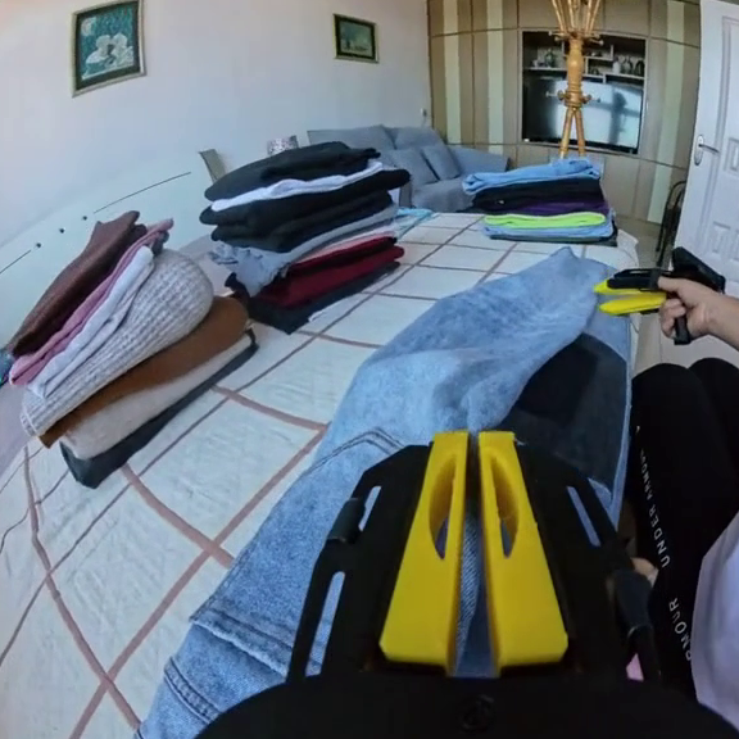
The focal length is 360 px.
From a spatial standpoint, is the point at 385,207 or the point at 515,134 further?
the point at 515,134

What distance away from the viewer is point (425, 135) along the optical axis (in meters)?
3.611

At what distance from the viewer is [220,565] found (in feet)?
1.132

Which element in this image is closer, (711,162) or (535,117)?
(711,162)

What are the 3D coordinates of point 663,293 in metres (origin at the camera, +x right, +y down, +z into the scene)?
(0.438, -0.141, 0.430)

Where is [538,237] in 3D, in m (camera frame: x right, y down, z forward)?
(0.522, -0.451, 1.064)

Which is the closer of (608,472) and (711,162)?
(608,472)

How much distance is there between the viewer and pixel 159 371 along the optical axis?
1.814 feet

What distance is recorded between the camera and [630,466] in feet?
1.438

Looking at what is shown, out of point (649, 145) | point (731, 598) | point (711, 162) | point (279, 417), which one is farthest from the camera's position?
point (649, 145)

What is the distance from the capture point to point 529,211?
1.046 m

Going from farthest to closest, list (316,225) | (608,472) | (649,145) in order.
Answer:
(649,145) → (316,225) → (608,472)

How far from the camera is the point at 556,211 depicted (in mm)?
1003

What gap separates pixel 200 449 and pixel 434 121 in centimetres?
490.5

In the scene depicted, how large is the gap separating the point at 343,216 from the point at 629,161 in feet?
13.907

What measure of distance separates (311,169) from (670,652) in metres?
0.955

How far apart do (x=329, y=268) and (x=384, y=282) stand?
16.0 centimetres

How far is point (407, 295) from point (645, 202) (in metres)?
4.198

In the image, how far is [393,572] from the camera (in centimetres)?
7.1

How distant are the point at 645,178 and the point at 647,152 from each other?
12.83 inches

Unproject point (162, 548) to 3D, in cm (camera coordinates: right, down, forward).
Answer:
(-26.7, 19.9, 37.8)

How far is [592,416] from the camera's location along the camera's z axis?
0.406 meters

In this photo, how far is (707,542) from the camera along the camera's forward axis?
25.4cm
